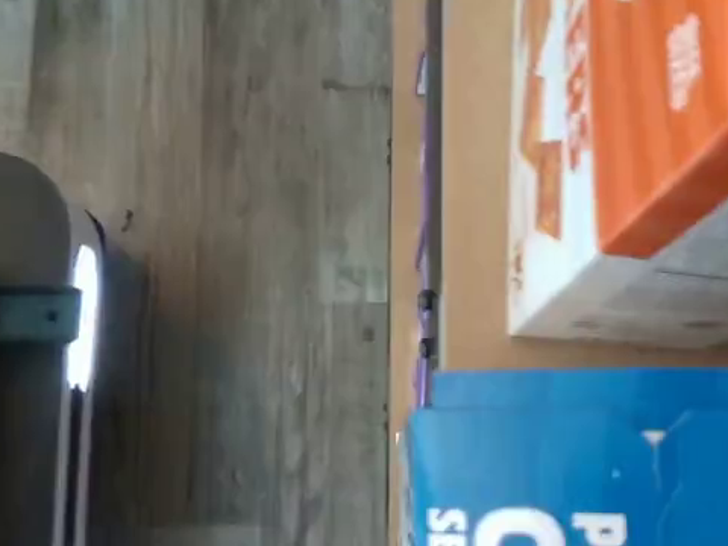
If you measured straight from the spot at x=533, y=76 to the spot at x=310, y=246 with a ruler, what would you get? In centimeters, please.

It's about 80.5 cm.

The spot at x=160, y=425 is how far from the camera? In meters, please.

The spot at x=160, y=425 sits about 1.032 m away.

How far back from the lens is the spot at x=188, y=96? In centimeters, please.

111.7 cm from the camera.

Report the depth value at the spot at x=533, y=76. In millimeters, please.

283 mm from the camera.

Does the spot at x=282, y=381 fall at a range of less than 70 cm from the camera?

No

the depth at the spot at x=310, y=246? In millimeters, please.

1078 mm or so.

